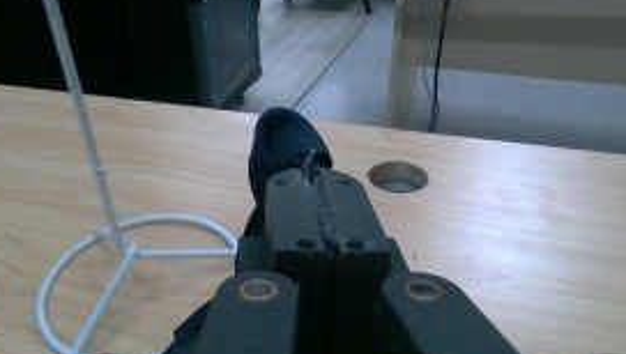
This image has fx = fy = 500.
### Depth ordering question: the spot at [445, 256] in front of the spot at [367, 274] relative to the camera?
No

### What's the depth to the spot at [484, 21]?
Around 139.5 cm

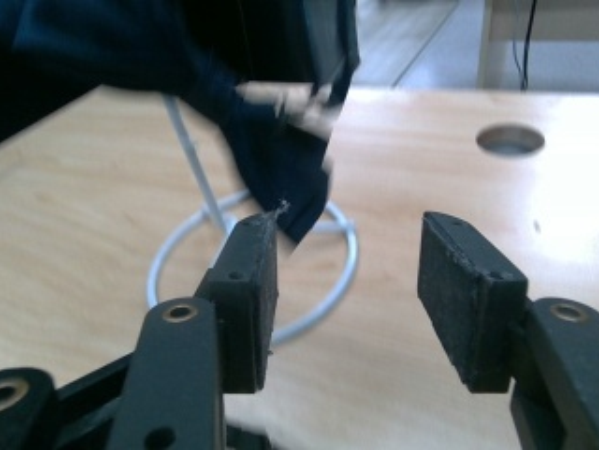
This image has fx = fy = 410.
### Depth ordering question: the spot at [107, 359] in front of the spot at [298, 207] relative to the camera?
No

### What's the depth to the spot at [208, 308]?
Around 7.1 cm

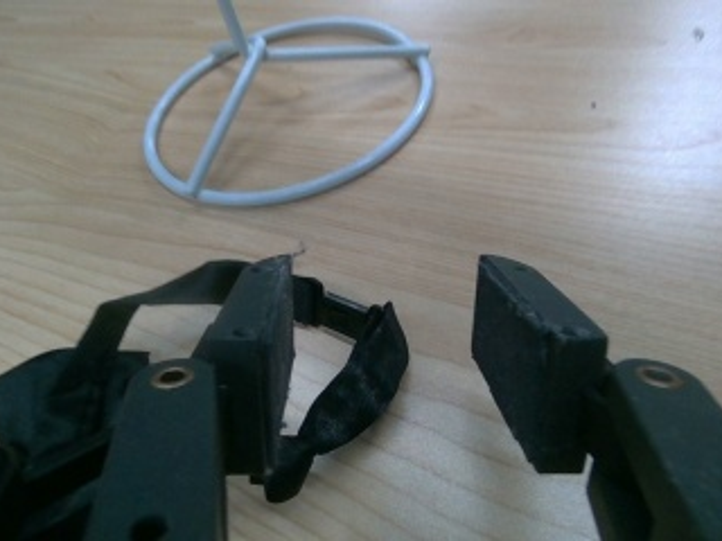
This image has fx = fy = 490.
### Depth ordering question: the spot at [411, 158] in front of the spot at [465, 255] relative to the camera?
No

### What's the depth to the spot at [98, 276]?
Around 18.3 cm

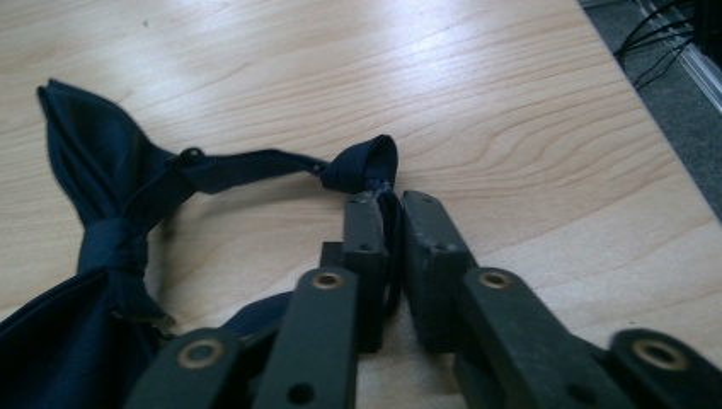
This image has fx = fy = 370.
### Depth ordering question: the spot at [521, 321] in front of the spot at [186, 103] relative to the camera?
Yes

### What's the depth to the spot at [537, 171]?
Around 11.9 cm

